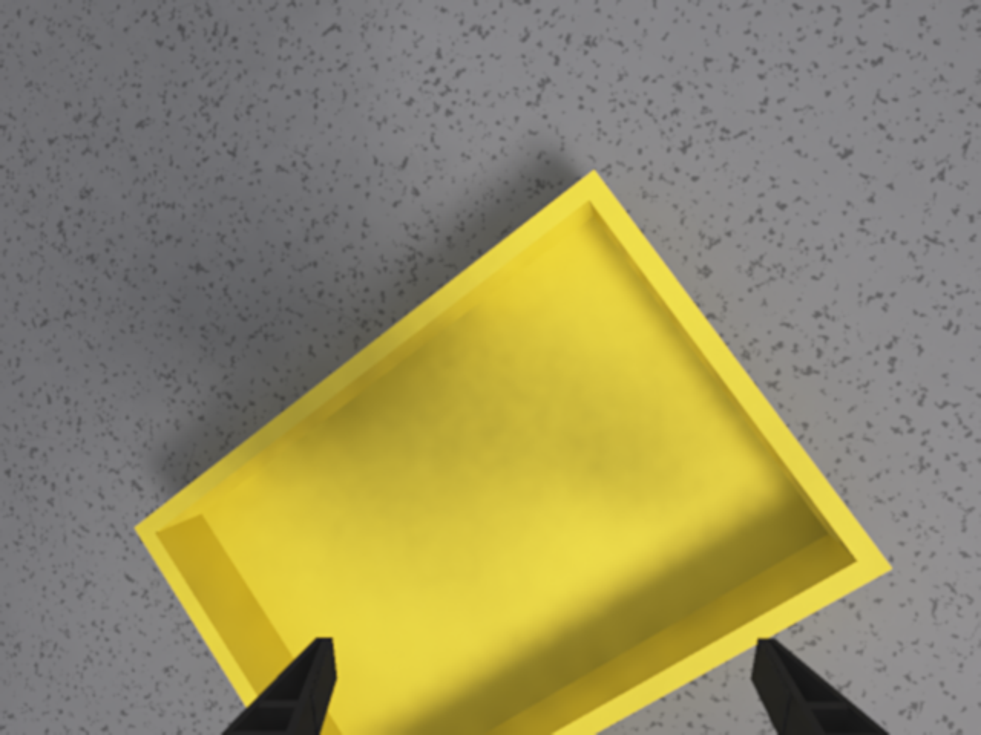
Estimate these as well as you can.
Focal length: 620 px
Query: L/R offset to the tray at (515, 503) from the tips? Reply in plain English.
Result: I'd say 0.5 centimeters left.
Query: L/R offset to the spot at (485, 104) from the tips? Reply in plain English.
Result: I'd say 1.5 centimeters left.
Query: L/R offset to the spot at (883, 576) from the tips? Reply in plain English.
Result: I'd say 9.9 centimeters right.
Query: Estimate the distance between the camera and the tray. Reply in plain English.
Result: Around 19.3 centimeters.
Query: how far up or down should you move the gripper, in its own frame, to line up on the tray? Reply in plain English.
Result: 0.3 centimeters up in the wrist view.
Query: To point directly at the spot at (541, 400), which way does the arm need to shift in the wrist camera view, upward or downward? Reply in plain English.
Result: In the picture, up.
